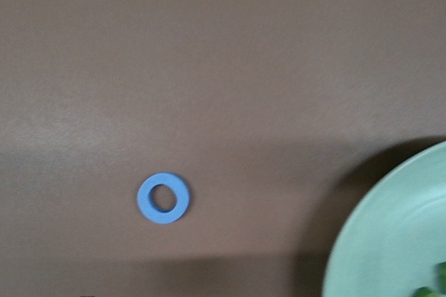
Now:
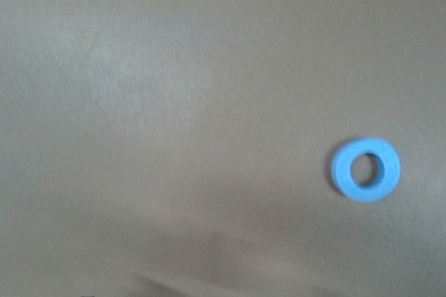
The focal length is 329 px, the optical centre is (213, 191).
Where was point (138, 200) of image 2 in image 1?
[16, 286]
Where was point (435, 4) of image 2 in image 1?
[157, 58]
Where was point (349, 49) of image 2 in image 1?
[112, 115]
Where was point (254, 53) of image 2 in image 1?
[47, 146]
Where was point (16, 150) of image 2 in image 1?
out of view
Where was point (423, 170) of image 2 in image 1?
[210, 177]
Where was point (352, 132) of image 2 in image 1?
[144, 172]
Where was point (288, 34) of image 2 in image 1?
[64, 123]
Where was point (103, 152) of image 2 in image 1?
out of view
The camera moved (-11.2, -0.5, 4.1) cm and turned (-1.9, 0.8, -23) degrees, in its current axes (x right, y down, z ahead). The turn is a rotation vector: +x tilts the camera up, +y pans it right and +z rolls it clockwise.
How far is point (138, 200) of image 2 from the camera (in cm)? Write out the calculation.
Same point in image 1: (16, 286)
Lens distortion: small
Without the rotation = (16, 286) rotated by (1.9, -0.8, 23) degrees = (-9, 190)
Disparity in x = -9 − 138 = -147 px
Pixels from centre = -9 − 213 = -222 px
Depth = (focal length × move right − pixels from centre × move ahead) / disparity = (329 × (-11.2) − (-222) × 4.1) / (-147) = (-3684.8 − (-910.2)) / (-147) = -2774.6 / (-147) = 18.9 cm
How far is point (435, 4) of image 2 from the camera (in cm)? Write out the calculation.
Same point in image 1: (157, 58)
Lens distortion: small
Without the rotation = (157, 58) rotated by (1.9, -0.8, 23) degrees = (211, 33)
Disparity in x = 211 − 435 = -224 px
Pixels from centre = 211 − 213 = -2 px
Depth = (focal length × move right − pixels from centre × move ahead) / disparity = (329 × (-11.2) − (-2) × 4.1) / (-224) = (-3684.8 − (-8.2)) / (-224) = -3676.6 / (-224) = 16.4 cm
